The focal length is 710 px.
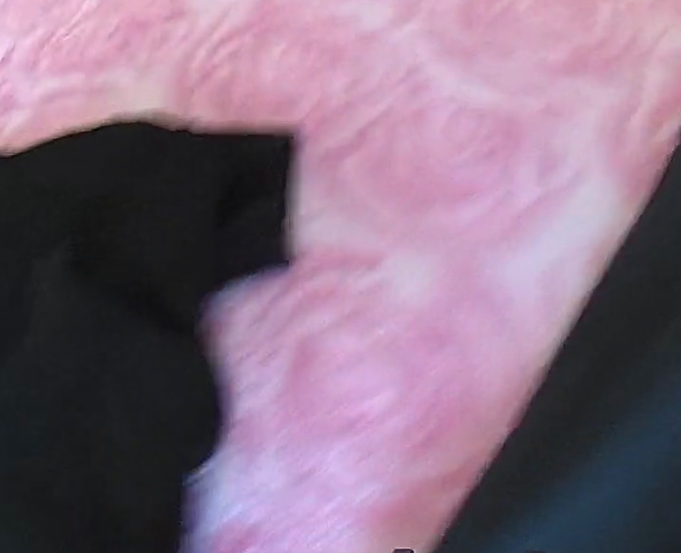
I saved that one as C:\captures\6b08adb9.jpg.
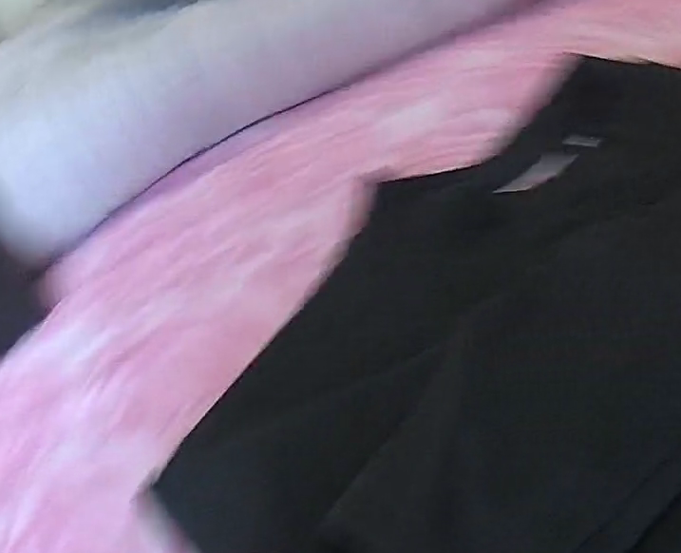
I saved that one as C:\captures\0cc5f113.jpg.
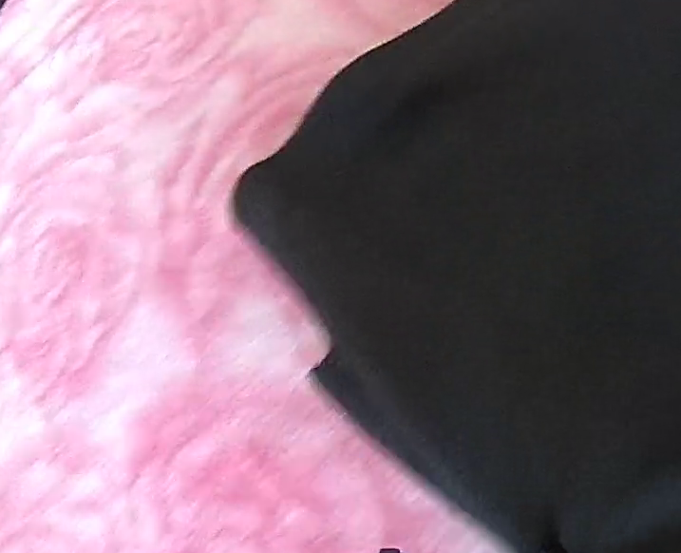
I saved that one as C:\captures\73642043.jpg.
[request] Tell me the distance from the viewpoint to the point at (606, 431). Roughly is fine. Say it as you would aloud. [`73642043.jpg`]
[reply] Fifteen centimetres
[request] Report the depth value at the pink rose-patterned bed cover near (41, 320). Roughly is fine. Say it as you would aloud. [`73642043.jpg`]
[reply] Twenty-seven centimetres
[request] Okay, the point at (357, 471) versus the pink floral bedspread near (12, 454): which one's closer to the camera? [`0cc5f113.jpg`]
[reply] The point at (357, 471)
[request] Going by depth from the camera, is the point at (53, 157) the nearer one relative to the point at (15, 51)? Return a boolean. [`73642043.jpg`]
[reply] True
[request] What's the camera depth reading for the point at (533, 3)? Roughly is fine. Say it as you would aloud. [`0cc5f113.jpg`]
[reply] Sixty centimetres
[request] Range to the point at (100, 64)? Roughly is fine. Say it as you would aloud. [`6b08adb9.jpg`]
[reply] Forty-one centimetres
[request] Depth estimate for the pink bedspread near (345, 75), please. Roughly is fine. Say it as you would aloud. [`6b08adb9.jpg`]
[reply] Thirty-four centimetres
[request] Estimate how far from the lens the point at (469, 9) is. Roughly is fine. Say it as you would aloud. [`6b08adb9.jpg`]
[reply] Thirty-five centimetres
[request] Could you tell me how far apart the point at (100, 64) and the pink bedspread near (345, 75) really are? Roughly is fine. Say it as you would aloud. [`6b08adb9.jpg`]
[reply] Seventeen centimetres
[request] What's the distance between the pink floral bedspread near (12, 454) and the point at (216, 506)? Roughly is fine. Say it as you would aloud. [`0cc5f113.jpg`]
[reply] Nineteen centimetres
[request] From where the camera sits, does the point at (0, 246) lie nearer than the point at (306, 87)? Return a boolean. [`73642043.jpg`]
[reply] False
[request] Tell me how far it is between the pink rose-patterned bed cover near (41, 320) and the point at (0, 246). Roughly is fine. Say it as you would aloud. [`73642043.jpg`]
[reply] Six centimetres
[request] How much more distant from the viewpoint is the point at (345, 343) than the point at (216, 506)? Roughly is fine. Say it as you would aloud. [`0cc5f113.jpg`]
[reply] Five centimetres
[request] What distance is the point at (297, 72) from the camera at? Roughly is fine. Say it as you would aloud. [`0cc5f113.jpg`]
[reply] Fifty-seven centimetres
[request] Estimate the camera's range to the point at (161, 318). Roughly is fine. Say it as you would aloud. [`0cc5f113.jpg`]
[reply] Forty-five centimetres
